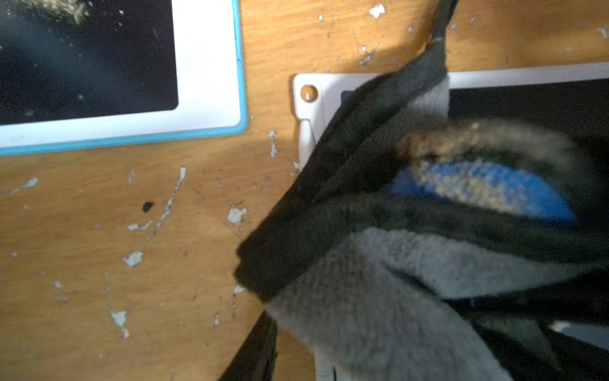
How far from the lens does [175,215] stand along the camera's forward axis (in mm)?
96

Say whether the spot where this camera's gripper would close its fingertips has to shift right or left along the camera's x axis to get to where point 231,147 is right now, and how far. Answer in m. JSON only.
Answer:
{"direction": "left", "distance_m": 0.037}

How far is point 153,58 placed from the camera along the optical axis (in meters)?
0.10

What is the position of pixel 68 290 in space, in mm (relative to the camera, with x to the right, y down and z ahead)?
(-109, 40, 95)

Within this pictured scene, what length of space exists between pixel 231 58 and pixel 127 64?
46 millimetres

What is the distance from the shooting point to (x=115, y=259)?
95 mm

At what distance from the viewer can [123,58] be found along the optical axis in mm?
94

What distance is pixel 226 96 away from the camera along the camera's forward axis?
95 mm

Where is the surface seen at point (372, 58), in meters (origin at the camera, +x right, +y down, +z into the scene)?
(0.028, -0.059, 0.100)

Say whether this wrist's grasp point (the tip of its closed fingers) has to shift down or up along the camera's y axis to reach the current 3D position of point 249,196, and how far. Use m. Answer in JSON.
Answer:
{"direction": "up", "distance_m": 0.049}

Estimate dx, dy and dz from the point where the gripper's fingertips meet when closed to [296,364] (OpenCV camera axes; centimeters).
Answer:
(-0.7, 2.2, 0.1)

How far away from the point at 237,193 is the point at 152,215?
3.9 cm

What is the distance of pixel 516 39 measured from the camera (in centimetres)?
10.3

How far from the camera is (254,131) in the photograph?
0.10 metres

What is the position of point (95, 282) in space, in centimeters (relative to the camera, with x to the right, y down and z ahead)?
(-9.7, 3.7, 9.5)

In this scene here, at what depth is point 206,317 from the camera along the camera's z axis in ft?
0.32

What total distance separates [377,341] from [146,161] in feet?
0.36

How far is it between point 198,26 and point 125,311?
0.407ft

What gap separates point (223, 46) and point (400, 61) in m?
0.08

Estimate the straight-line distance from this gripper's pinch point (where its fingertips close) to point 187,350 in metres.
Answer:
0.06

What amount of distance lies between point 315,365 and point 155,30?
157mm

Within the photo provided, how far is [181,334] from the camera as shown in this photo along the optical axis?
96 mm
